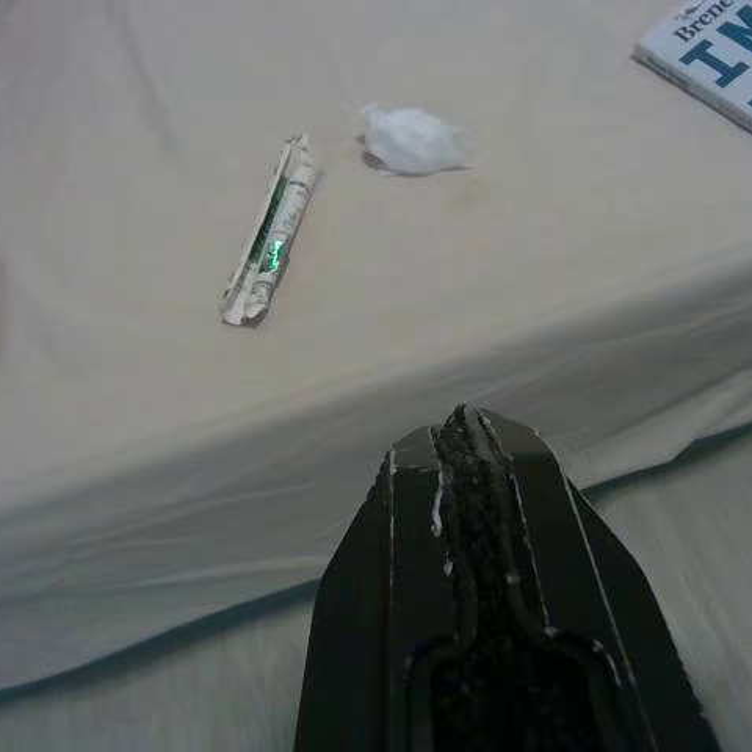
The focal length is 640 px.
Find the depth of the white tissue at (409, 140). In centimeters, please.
27.2 centimeters

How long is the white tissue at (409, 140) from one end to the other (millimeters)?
43 millimeters

